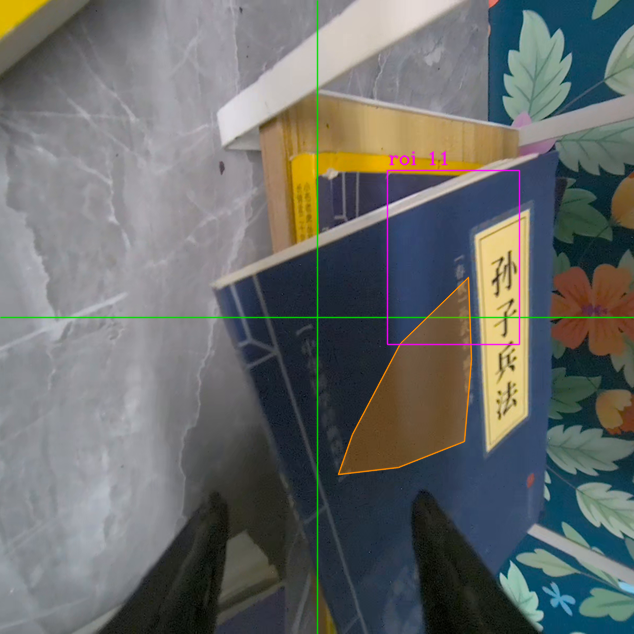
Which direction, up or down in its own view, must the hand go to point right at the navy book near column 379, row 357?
up
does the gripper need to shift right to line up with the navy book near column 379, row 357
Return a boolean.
true
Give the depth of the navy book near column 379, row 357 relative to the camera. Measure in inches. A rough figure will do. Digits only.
4
